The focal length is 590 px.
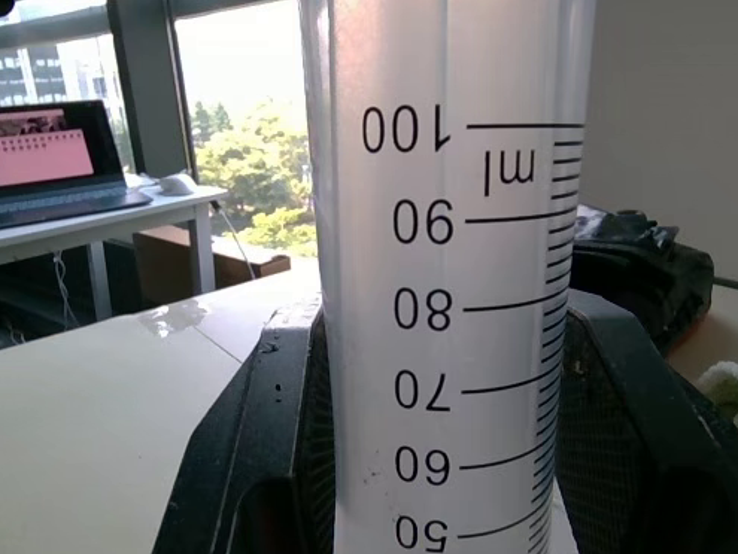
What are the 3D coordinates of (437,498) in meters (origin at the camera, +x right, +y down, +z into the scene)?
(0.009, 0.029, 0.075)

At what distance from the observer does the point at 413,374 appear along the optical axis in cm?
7.1

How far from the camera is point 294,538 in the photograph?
0.062 meters

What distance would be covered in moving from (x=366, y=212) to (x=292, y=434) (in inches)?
1.03

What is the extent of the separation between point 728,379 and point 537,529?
0.937 feet

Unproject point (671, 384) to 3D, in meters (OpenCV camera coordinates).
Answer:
(0.035, 0.012, 0.068)

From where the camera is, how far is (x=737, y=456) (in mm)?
61

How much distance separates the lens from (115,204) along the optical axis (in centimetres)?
107.2

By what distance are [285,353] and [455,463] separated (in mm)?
26

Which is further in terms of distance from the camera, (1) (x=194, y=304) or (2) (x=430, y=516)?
(1) (x=194, y=304)

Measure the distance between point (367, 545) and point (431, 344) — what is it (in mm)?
33

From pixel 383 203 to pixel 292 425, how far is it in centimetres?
2.7

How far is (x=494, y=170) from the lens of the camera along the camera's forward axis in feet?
0.210

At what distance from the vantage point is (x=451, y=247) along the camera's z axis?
65 millimetres

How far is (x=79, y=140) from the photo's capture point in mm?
1176

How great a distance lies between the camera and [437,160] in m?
0.063

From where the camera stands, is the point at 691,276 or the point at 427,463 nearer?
the point at 427,463

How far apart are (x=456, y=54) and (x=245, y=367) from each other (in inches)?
1.80

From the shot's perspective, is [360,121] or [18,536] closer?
[360,121]

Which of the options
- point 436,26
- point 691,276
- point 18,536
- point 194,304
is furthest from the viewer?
point 194,304

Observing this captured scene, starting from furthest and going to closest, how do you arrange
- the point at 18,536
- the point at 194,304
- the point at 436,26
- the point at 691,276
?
the point at 194,304 → the point at 691,276 → the point at 18,536 → the point at 436,26

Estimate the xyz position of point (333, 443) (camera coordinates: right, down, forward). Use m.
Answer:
(-0.005, 0.024, 0.084)

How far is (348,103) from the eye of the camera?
0.065 meters
